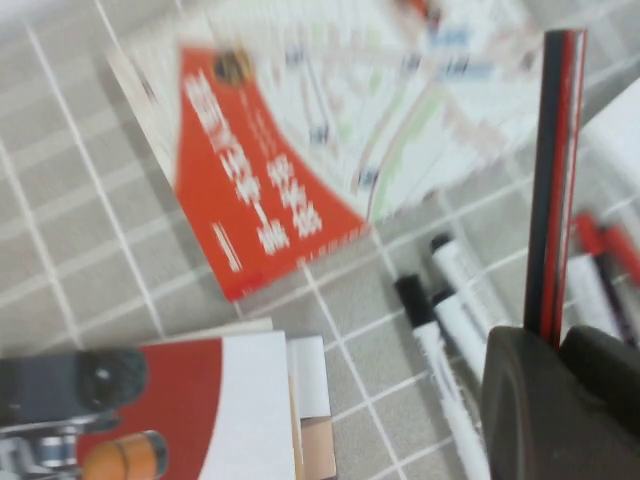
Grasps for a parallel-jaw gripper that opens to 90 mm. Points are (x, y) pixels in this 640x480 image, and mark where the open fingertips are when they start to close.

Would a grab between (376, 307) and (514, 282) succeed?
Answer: Yes

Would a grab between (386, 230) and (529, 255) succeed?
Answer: No

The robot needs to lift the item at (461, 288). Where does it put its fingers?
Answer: [[379, 333], [512, 268]]

